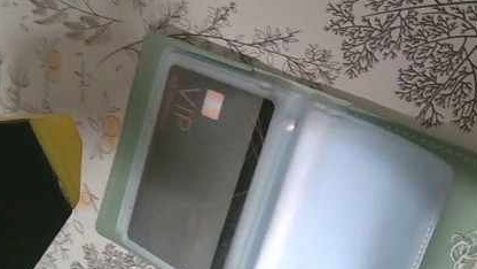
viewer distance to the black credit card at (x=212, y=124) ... 7.4 in.
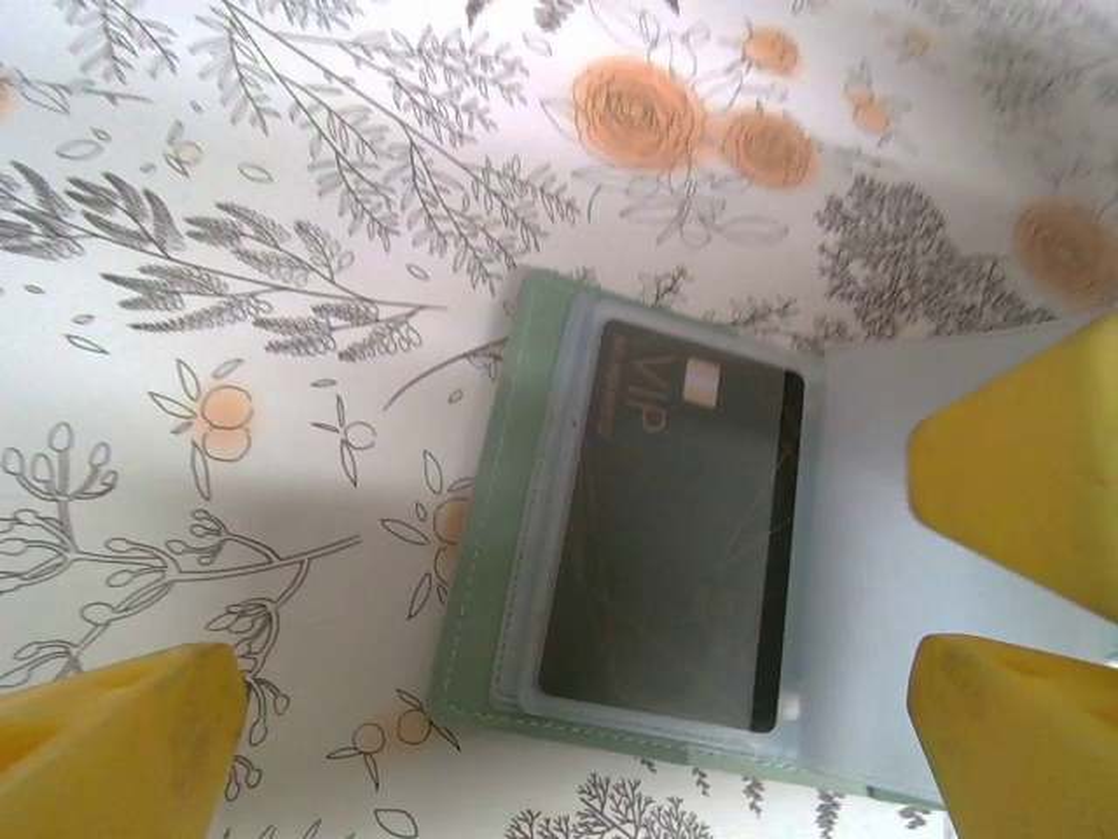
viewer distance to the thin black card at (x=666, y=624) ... 5.8 in.
